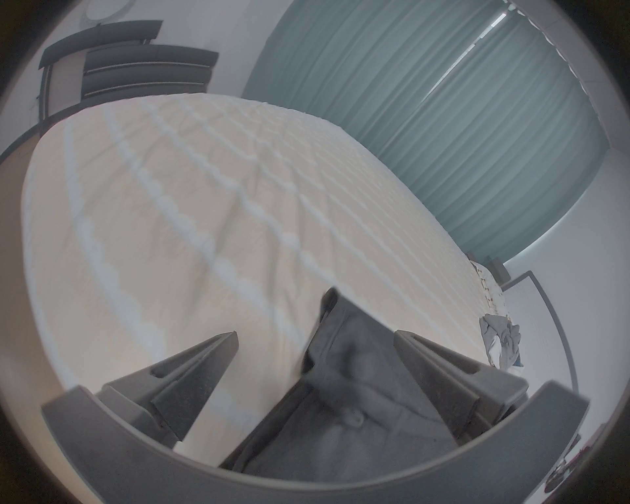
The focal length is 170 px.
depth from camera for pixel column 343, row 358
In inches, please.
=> 5.4 inches
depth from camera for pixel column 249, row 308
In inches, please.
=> 4.9 inches
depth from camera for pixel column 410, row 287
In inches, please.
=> 11.0 inches
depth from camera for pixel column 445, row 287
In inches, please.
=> 15.9 inches
